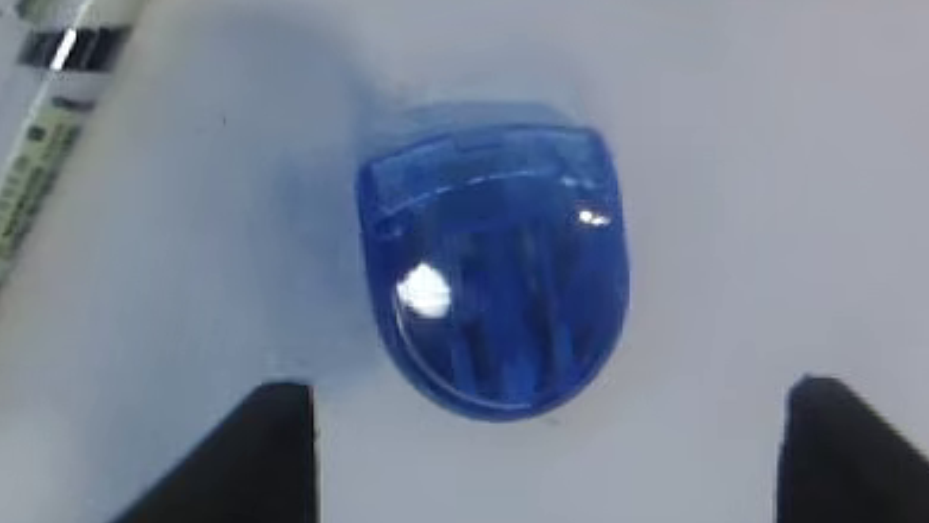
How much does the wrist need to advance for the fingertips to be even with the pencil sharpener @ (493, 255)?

43 millimetres

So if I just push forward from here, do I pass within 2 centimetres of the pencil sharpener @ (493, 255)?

yep

